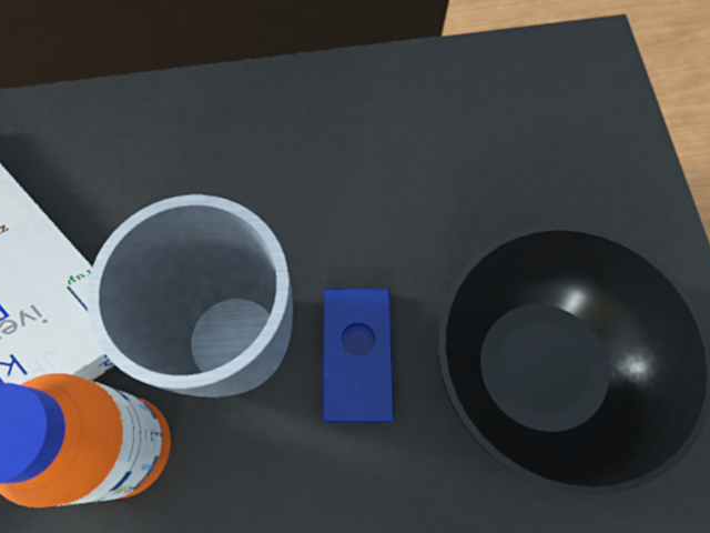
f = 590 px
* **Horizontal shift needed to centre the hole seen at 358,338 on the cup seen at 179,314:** 6.1 cm
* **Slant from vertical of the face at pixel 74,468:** 26°
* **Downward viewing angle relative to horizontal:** 71°
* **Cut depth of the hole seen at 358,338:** 0.6 cm
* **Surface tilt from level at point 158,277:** 85°
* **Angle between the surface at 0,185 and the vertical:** 65°
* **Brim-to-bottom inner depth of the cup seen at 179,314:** 9.1 cm
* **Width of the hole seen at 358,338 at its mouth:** 1.6 cm
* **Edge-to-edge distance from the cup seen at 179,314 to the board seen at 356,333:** 1.7 cm
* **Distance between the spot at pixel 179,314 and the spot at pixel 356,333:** 8.6 cm
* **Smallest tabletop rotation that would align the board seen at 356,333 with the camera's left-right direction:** 89°
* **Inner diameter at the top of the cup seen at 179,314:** 6.3 cm
